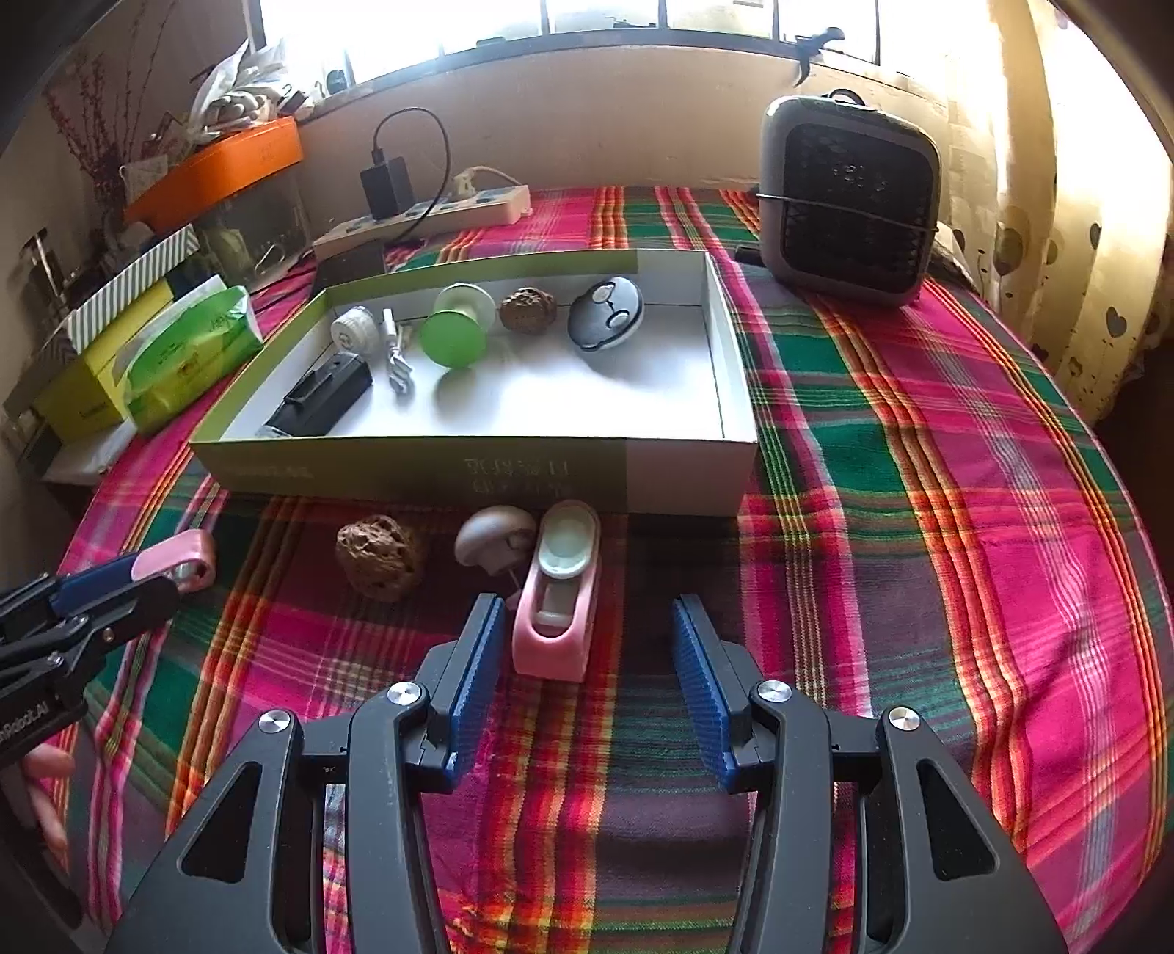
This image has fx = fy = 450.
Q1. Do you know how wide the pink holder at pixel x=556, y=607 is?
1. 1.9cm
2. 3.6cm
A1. 1. 1.9cm

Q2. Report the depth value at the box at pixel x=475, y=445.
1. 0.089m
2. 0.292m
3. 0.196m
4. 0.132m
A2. 4. 0.132m

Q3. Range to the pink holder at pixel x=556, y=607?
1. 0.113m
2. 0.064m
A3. 1. 0.113m

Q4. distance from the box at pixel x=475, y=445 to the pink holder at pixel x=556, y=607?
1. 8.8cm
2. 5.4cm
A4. 2. 5.4cm

